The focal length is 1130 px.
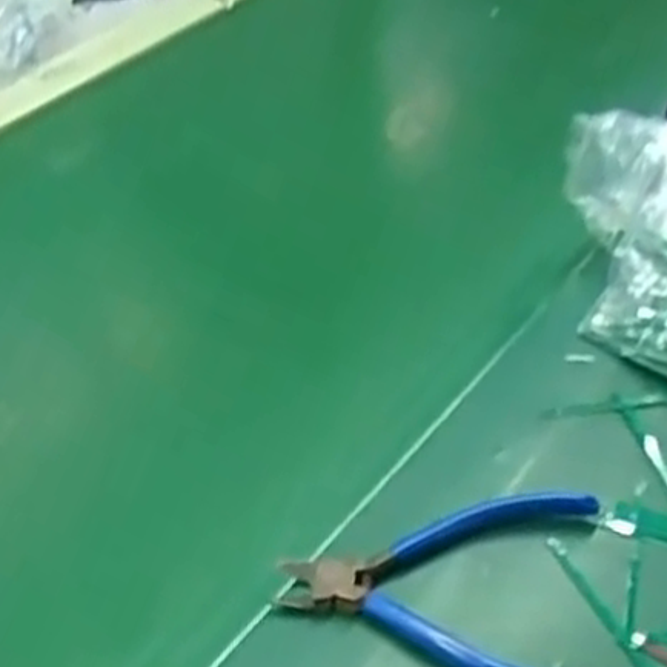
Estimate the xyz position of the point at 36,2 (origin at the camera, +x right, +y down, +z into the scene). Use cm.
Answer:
(-22.1, -24.6, 85.5)

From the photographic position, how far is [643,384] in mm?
584

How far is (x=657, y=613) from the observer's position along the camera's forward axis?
47.3cm

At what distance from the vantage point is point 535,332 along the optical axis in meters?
0.61

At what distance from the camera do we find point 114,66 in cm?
88.6

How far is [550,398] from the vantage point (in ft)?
1.86

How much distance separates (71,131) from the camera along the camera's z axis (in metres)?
0.91

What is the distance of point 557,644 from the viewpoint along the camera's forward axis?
0.46 metres

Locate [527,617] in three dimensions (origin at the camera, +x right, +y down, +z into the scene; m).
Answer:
(0.082, 0.119, 0.472)

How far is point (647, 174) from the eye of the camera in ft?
2.08

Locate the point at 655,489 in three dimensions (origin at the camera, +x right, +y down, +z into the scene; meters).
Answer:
(0.151, 0.074, 0.531)

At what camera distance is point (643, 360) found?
0.59 m
